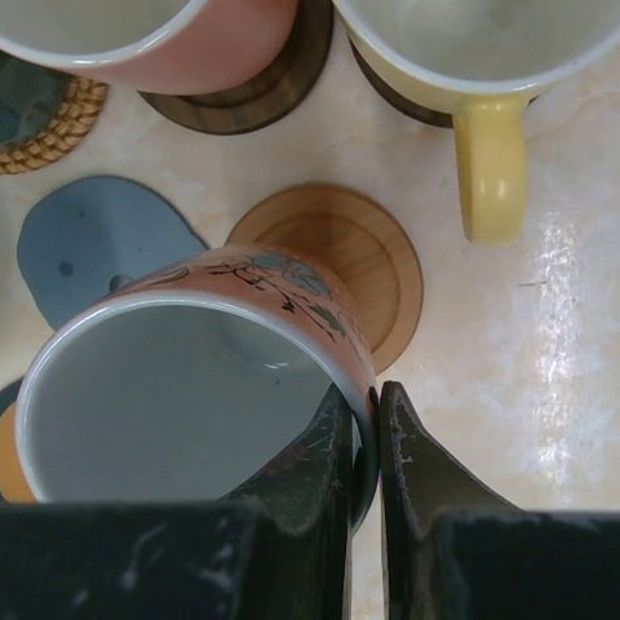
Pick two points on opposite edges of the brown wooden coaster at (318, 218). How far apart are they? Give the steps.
Actual span ~ 8.2 cm
Edge pixels: (272, 196), (417, 322)
Apparent span = sqrt((417 - 272)**2 + (322 - 196)**2) = 192 px
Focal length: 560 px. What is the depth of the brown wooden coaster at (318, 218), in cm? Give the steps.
Distance = focal length * actual span / apparent span = 560 * 8.2 / 192 = 23.9 cm
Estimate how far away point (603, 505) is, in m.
0.268
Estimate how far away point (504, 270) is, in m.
0.242
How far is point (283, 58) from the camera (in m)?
0.218
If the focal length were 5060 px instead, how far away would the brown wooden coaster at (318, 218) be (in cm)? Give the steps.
Distance = focal length * actual span / apparent span = 5060 * 8.2 / 192 = 216.1 cm
